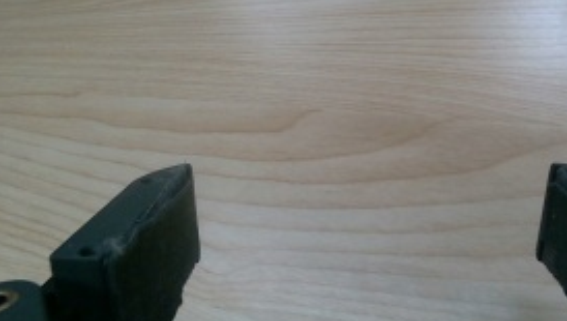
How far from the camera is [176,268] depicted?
88mm

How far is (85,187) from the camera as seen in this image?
202mm

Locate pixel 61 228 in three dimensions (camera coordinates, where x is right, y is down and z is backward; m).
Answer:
(-0.089, 0.028, -0.191)

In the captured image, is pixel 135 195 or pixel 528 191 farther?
pixel 528 191

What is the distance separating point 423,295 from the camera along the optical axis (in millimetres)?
126

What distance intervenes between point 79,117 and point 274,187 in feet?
0.403

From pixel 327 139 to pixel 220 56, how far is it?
8.6 cm

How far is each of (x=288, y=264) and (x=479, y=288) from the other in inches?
2.33

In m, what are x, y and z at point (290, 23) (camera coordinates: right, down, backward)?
(0.004, -0.069, -0.229)

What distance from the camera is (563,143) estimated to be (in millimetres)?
140

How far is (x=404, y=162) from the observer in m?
0.156

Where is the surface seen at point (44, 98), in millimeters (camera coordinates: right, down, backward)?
(-128, -33, -257)

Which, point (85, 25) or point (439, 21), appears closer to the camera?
point (439, 21)

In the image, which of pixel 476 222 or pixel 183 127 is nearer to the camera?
pixel 476 222

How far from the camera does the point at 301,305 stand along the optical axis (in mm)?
137

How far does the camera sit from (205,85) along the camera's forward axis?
0.219 meters

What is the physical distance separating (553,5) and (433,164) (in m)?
0.096

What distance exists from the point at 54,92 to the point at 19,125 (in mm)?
25

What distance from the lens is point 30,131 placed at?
0.794ft

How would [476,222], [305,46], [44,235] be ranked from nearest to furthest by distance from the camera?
[476,222] < [44,235] < [305,46]

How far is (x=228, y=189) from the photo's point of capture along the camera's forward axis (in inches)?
6.88

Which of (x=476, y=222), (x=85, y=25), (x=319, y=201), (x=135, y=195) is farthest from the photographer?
(x=85, y=25)
